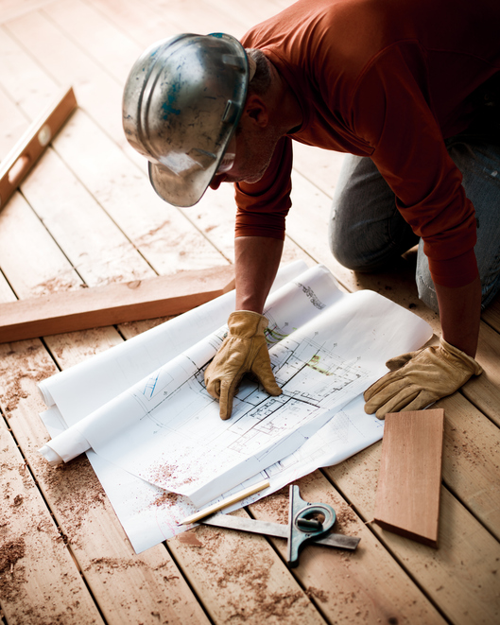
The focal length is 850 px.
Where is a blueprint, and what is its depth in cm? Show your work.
Pixel: (259, 432)
Edge pixels: (49, 460), (426, 324)
Span in pixels = √((426 - 49)² + (460 - 324)²) = 401 px
Real span ≈ 79.9 cm
Distance = focal length × real span / span in pixels = 850 × 79.9 / 401 = 169.4 cm
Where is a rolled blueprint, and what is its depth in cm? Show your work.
Pixel: (173, 371)
Edge pixels: (40, 450), (329, 274)
Span in pixels = √((329 - 40)² + (450 - 274)²) = 338 px
Real span ≈ 68.2 cm
Distance = focal length × real span / span in pixels = 850 × 68.2 / 338 = 171.5 cm
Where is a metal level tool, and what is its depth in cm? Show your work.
Pixel: (296, 526)
Edge pixels: (201, 520), (360, 539)
Span in pixels = √((360 - 201)² + (539 - 520)²) = 160 px
Real span ≈ 28.1 cm
Distance = focal length × real span / span in pixels = 850 × 28.1 / 160 = 149.3 cm
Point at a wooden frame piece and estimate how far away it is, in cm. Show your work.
Pixel: (411, 475)
Edge pixels: (407, 537), (414, 411)
Span in pixels = √((414 - 407)² + (537 - 411)²) = 126 px
Real span ≈ 22.7 cm
Distance = focal length × real span / span in pixels = 850 × 22.7 / 126 = 153.1 cm
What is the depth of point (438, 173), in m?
1.462
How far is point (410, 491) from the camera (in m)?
1.520
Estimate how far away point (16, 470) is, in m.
1.670
